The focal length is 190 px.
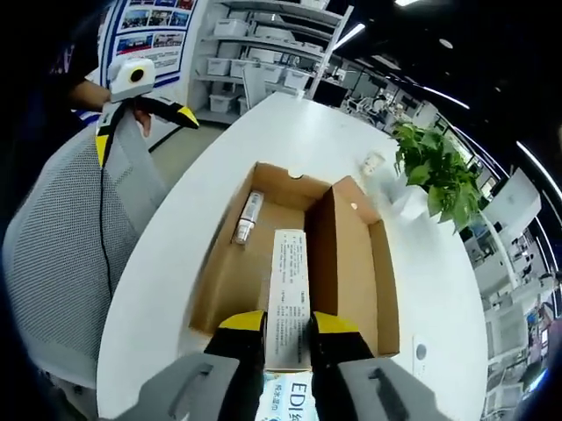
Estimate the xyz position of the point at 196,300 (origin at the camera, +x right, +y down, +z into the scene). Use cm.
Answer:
(-9.1, 7.3, 15.6)

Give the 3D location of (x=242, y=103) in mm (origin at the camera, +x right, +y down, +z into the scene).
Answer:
(-592, -1593, 1947)

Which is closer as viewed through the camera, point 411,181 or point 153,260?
point 153,260

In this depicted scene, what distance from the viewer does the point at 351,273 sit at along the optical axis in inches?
10.06

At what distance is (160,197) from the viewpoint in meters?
0.321

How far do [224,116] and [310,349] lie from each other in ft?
8.593

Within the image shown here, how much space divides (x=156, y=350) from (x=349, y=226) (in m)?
0.374

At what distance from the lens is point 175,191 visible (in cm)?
33.6

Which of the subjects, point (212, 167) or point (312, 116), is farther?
point (312, 116)

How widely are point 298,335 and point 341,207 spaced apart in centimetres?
26.2

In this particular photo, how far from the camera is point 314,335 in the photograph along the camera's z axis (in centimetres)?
8.9

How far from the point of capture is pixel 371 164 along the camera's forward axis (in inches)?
23.88

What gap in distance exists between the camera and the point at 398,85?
3963mm

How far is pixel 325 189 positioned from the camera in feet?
1.155

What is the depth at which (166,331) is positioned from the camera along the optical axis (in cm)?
18.6

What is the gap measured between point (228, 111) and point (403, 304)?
2.678m

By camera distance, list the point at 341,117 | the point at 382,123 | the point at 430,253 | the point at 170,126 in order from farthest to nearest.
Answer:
the point at 382,123 → the point at 170,126 → the point at 341,117 → the point at 430,253

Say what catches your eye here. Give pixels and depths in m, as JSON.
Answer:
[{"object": "small tube", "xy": [248, 217], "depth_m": 0.310}, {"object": "shoe box", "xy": [358, 272], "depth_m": 0.281}, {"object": "white table", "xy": [176, 254], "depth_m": 0.262}, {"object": "long white packet", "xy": [288, 294], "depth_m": 0.118}]
